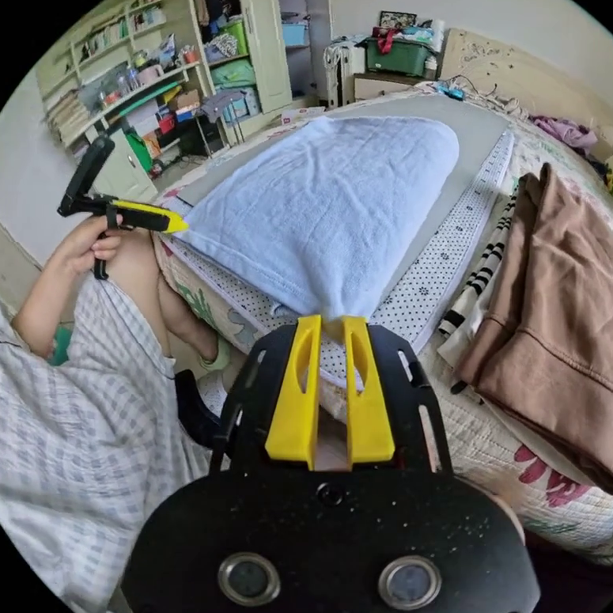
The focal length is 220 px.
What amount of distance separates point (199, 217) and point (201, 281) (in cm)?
9.7

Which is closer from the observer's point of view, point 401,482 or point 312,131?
point 401,482

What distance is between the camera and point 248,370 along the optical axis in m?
0.086

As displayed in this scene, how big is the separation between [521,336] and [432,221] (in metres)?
0.182

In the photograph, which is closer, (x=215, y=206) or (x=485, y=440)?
(x=485, y=440)

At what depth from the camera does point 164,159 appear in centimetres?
198.1

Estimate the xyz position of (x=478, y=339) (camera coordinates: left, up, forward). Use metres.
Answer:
(-0.153, -0.027, 0.158)

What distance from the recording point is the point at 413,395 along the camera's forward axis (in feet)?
0.225

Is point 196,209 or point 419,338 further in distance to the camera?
point 196,209

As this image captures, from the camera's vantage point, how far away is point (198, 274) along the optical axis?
0.311 meters

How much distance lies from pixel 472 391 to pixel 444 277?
126 millimetres

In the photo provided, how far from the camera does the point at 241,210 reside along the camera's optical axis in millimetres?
280

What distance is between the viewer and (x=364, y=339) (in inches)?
3.88

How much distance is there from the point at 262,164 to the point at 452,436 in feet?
1.500

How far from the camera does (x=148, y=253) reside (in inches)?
16.41

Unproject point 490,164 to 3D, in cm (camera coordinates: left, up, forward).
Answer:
(-42.4, 35.9, 35.4)

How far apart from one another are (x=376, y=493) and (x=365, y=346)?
6.2 centimetres

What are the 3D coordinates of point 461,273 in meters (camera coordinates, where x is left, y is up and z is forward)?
(-0.178, 0.042, 0.217)

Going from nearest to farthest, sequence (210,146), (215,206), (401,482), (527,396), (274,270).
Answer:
(401,482)
(527,396)
(274,270)
(215,206)
(210,146)

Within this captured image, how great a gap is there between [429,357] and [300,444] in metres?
0.178

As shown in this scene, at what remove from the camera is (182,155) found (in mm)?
2065

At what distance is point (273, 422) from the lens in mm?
66

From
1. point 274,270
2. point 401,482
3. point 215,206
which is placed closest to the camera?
point 401,482
